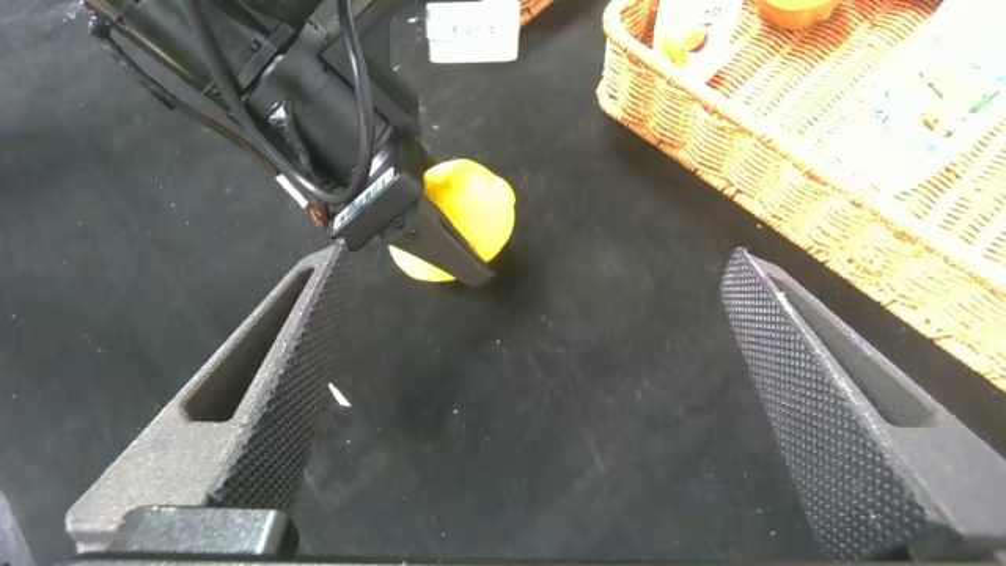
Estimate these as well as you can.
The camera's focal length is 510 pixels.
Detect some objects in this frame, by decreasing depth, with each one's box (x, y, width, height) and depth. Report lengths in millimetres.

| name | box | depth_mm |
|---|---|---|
| white plastic packet | [652, 0, 91, 83] | 334 |
| white plastic packet | [821, 0, 185, 193] | 279 |
| wicker basket | [597, 0, 409, 390] | 251 |

